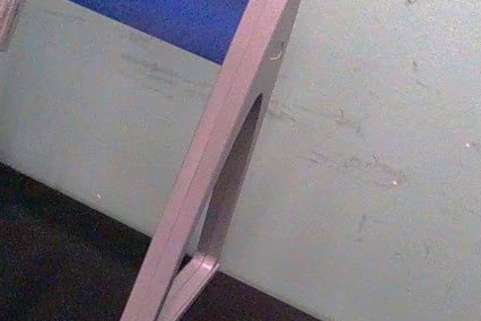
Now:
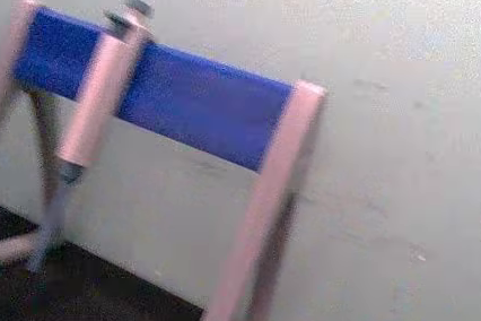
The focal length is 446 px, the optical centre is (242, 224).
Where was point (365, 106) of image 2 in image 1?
[346, 0]
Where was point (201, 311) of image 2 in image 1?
[145, 237]
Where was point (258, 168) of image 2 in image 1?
[221, 60]
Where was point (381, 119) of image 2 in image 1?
[363, 17]
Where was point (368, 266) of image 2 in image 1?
[335, 190]
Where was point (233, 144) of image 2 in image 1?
[190, 27]
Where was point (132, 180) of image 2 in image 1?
[62, 81]
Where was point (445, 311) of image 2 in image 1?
[413, 240]
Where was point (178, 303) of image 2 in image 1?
[119, 228]
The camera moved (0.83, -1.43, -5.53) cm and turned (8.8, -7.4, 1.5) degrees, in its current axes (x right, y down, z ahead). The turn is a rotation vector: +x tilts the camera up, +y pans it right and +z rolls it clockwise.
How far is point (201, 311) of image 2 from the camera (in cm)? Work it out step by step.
Match in image 1: (145, 237)
Lens distortion: small
Corrected for the turn = (145, 237) rotated by (-8.8, 7.4, -1.5) degrees = (204, 307)
Disparity in y = 307 - 311 = -4 px, too small to triangulate
Depth by eye ≈ 50.8 cm
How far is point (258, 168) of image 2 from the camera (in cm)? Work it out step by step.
Match in image 1: (221, 60)
Lens distortion: small
Corrected for the turn = (221, 60) rotated by (-8.8, 7.4, -1.5) degrees = (275, 134)
Disparity in y = 134 - 168 = -34 px
Pixels from centre = 134 - 224 = -90 px
Depth = (focal length * move down - pixels from centre * move ahead) / disparity = (446 * (-1.43) - (-90) * (-5.53)) / (-34) = (-637.78 - 497.7) / (-34) = -1135.48 / (-34) = 33.4 cm
